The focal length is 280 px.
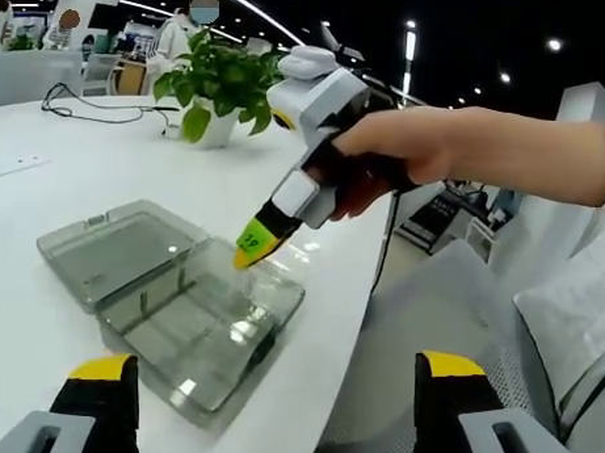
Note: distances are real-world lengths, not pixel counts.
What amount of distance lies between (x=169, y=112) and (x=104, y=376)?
3.391 ft

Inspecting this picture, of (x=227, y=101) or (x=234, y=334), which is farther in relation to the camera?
(x=227, y=101)

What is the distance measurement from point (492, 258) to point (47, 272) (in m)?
2.603

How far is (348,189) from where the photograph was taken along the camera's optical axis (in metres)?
0.238

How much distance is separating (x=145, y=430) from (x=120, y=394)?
0.125 metres

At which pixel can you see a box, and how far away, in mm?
(169, 297), 243 mm

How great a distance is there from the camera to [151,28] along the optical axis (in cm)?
344.5

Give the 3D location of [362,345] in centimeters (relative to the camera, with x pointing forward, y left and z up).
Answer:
(32.1, -7.9, -14.9)

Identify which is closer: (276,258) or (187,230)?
(187,230)

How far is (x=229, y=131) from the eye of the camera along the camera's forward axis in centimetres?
71.5

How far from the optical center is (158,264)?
23.8 centimetres

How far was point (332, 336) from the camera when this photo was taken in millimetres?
296

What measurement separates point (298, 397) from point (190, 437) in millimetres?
102

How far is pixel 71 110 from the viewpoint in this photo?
581 millimetres

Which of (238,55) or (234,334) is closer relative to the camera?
(234,334)

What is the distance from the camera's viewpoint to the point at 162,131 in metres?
0.671

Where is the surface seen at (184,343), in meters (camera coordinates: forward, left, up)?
(0.209, 0.101, -0.102)

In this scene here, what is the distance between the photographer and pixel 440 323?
0.259 m
